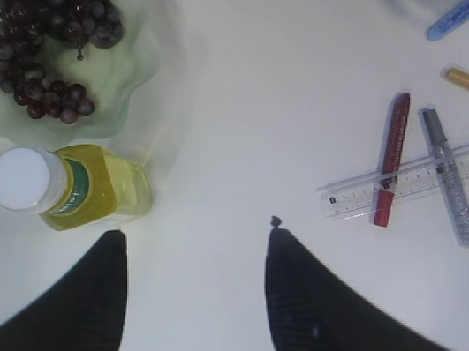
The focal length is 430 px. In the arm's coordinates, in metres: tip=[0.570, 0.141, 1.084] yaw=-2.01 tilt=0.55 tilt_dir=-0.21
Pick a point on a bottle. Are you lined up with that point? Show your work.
Bottle: pixel (76, 185)
Spot straight below the gripper: (237, 232)
Offset right in the picture ≈ -0.101 m
Offset up in the picture ≈ 0.034 m
Picture right, in the arm's axes = (cos(yaw), sin(yaw)) = (cos(-2.01), sin(-2.01)) = (-0.425, -0.905)
Picture up, in the arm's axes = (-sin(yaw), cos(yaw)) = (0.905, -0.425)
Move = offset right × picture right + offset up × picture up = -0.101 × (-0.425, -0.905) + 0.034 × (0.905, -0.425) = (0.074, 0.077) m
New position = tip + move = (0.570, 0.141) + (0.074, 0.077) = (0.644, 0.218) m
Distance to move = √(0.074² + 0.077²) = 0.107 m
Lined up (within 0.02 m)? 0.107 ≥ 0.02, so no
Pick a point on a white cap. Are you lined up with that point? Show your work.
White cap: pixel (29, 178)
Spot straight below the gripper: (237, 232)
Offset right in the picture ≈ -0.115 m
Offset up in the picture ≈ 0.035 m
Picture right, in the arm's axes = (cos(yaw), sin(yaw)) = (cos(-2.01), sin(-2.01)) = (-0.425, -0.905)
Picture up, in the arm's axes = (-sin(yaw), cos(yaw)) = (0.905, -0.425)
Move = offset right × picture right + offset up × picture up = -0.115 × (-0.425, -0.905) + 0.035 × (0.905, -0.425) = (0.081, 0.089) m
New position = tip + move = (0.570, 0.141) + (0.081, 0.089) = (0.651, 0.230) m
Distance to move = √(0.081² + 0.089²) = 0.120 m
Lined up (within 0.02 m)? 0.120 ≥ 0.02, so no
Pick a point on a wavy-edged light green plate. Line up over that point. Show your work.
Wavy-edged light green plate: pixel (113, 72)
Spot straight below the gripper: (237, 232)
Offset right in the picture ≈ -0.133 m
Offset up in the picture ≈ 0.173 m
Picture right, in the arm's axes = (cos(yaw), sin(yaw)) = (cos(-2.01), sin(-2.01)) = (-0.425, -0.905)
Picture up, in the arm's axes = (-sin(yaw), cos(yaw)) = (0.905, -0.425)
Move = offset right × picture right + offset up × picture up = -0.133 × (-0.425, -0.905) + 0.173 × (0.905, -0.425) = (0.213, 0.047) m
New position = tip + move = (0.570, 0.141) + (0.213, 0.047) = (0.783, 0.188) m
Distance to move = √(0.213² + 0.047²) = 0.218 m
Lined up before the move (within 0.02 m)? 0.218 ≥ 0.02, so no
